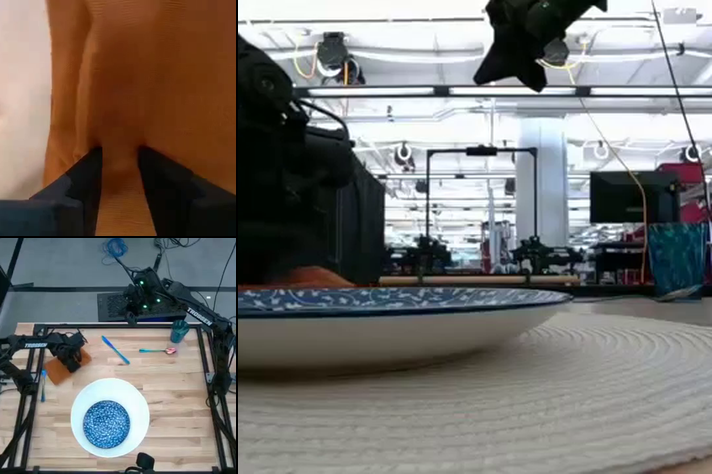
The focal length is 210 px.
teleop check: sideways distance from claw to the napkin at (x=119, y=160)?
0.2 cm to the left
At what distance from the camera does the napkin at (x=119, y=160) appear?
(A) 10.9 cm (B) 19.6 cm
(A)
